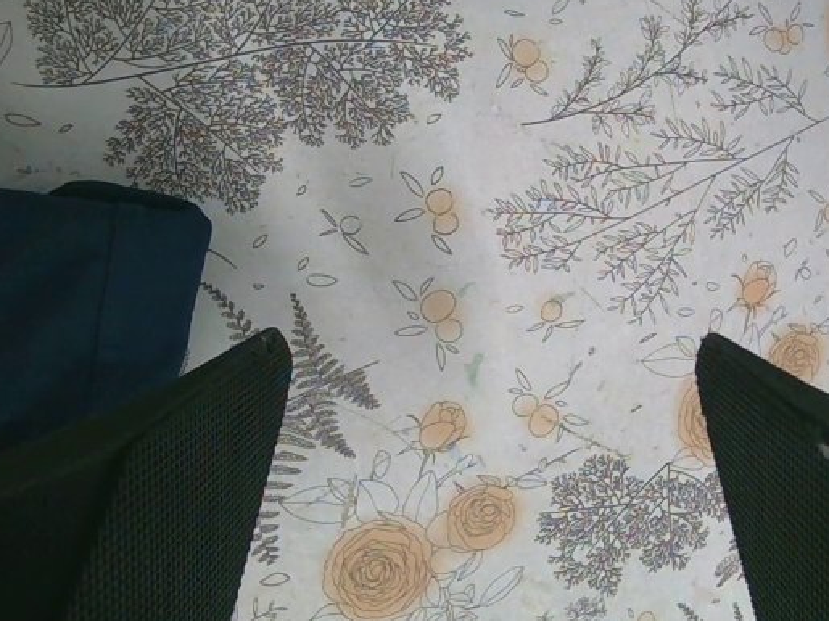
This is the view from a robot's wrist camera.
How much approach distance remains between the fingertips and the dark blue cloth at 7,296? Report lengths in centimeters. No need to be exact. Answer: ~3 cm
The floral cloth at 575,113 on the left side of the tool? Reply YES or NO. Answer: NO
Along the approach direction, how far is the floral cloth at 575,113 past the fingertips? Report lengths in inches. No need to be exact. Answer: ~5 in
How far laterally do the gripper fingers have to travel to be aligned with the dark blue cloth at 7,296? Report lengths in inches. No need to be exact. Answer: 5 in to the left
